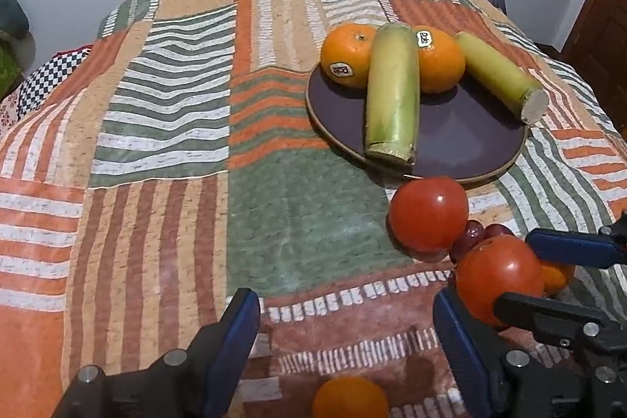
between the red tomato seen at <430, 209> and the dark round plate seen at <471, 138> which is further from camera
the dark round plate
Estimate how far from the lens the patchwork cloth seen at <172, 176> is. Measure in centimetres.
21.7 centimetres
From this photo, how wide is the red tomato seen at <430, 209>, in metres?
0.046 metres
